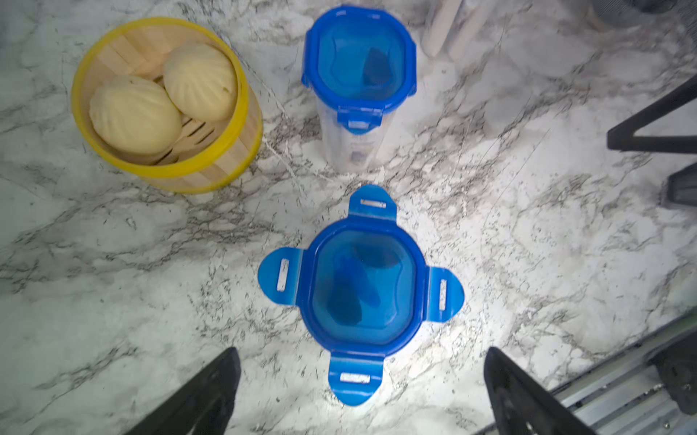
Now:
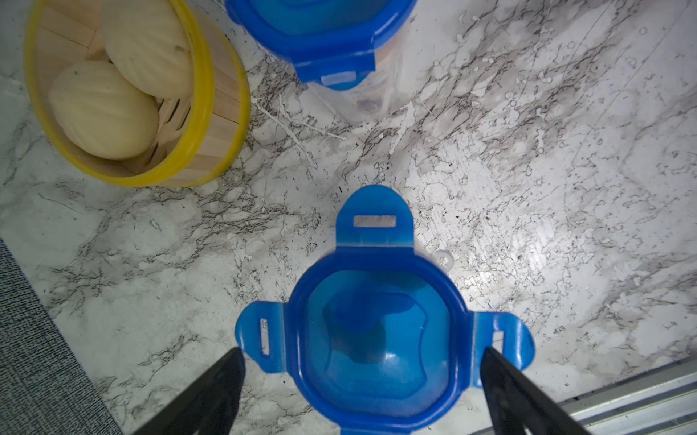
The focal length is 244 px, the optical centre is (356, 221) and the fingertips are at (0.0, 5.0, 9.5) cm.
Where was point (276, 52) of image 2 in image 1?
[326, 101]
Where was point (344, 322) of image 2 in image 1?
[346, 267]
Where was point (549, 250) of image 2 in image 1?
[473, 286]
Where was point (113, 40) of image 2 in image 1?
[179, 70]
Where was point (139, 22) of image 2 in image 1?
[204, 66]
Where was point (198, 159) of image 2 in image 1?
[213, 168]
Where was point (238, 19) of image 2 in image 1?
[308, 81]
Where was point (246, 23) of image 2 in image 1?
[313, 81]
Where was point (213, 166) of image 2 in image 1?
[217, 179]
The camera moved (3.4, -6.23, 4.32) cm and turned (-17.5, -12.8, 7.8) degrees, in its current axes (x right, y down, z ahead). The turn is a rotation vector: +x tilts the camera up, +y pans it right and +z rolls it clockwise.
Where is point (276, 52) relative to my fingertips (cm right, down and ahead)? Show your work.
Same point in image 1: (326, 101)
Lens distortion: small
Corrected for the turn = (326, 101) rotated by (17.5, 12.8, -7.8) degrees = (355, -7)
Parallax in x = 355 - 276 = 79 px
Pixels from centre = 355 - 356 = -1 px
Depth = (focal length * move right - pixels from centre * move ahead) / parallax = (244 * 3.4 - (-1) * 4.32) / 79 = (829.6 - (-4.32)) / 79 = 833.92 / 79 = 10.6 cm
Right of the camera ≈ -3.5 cm
Down from the camera ≈ -6.9 cm
From the fingertips = (right, down, depth) - fingertips = (-3.5, -6.9, 10.6) - (0.0, 5.0, 9.5) = (-3.5, -11.9, 1.1) cm
Would closing now pinch that exact spot? no
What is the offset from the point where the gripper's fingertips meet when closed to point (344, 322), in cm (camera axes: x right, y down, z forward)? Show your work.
Same point in image 1: (346, 267)
Lens distortion: small
Corrected for the turn = (346, 267) rotated by (17.5, 12.8, -7.8) degrees = (402, 189)
Parallax in y = 189 - 322 = -133 px
Pixels from centre = 189 - 221 = -32 px
Depth = (focal length * move down - pixels from centre * move ahead) / parallax = (244 * (-6.23) - (-32) * 4.32) / (-133) = (-1520.12 - (-138.24)) / (-133) = -1381.88 / (-133) = 10.4 cm
Right of the camera ≈ -0.5 cm
Down from the camera ≈ 4.0 cm
From the fingertips = (right, down, depth) - fingertips = (-0.5, 4.0, 10.4) - (0.0, 5.0, 9.5) = (-0.5, -1.0, 0.9) cm
Would closing now pinch that exact spot? maybe
